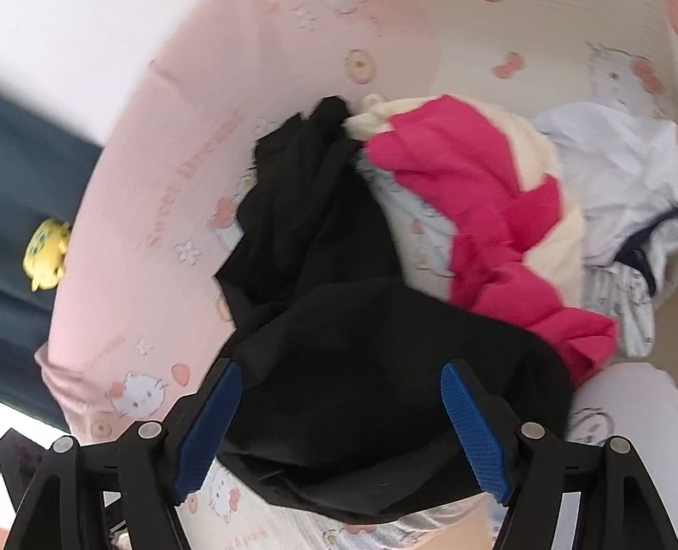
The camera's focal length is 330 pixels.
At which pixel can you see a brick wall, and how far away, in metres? can't see any brick wall
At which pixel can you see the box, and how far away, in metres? not in view
